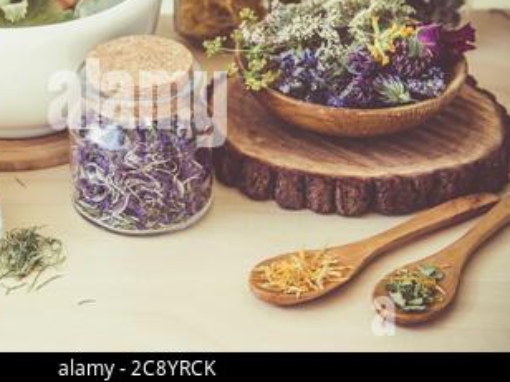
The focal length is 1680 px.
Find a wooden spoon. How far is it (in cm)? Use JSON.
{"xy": [378, 243], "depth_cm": 90.9}
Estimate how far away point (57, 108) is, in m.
0.965
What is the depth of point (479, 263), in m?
0.908
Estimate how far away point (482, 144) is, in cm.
95.4
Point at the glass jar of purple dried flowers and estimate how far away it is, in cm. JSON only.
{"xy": [141, 138], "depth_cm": 91.1}
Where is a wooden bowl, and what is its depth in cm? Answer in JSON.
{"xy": [361, 116], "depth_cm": 93.5}
